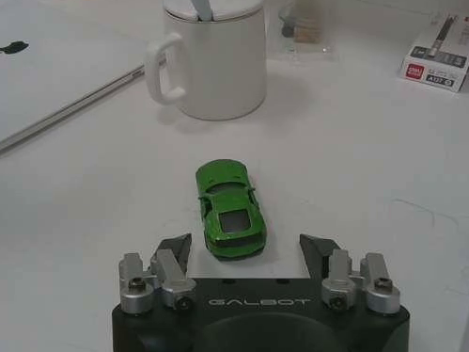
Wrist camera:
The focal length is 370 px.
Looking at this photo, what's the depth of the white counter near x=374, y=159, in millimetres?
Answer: Roughly 296 millimetres.
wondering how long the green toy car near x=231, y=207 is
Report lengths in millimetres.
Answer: Roughly 70 millimetres.
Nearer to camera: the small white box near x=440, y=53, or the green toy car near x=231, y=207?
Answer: The green toy car.
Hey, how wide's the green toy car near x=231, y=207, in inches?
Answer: Roughly 1.4 inches.
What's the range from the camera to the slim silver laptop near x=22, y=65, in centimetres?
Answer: Roughly 40.7 centimetres.
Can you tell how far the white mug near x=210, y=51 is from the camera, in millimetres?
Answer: Roughly 294 millimetres.
